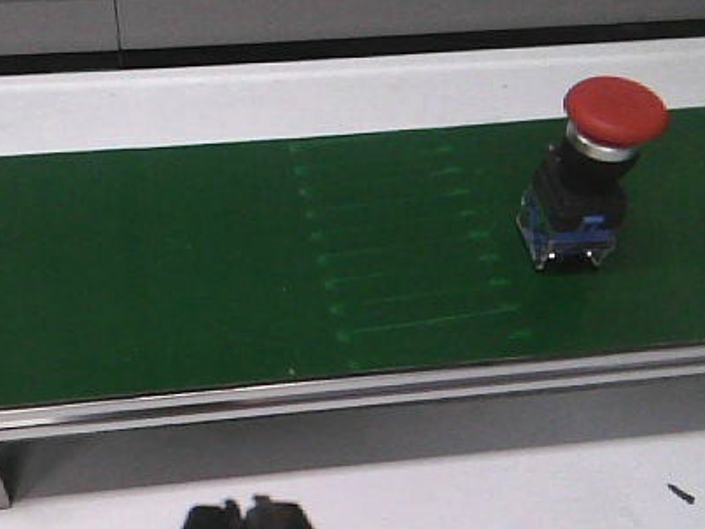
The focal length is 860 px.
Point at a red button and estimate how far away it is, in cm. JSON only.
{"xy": [616, 112], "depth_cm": 32.0}
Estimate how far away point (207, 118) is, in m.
0.548
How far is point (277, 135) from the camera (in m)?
0.539
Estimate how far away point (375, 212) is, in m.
0.395
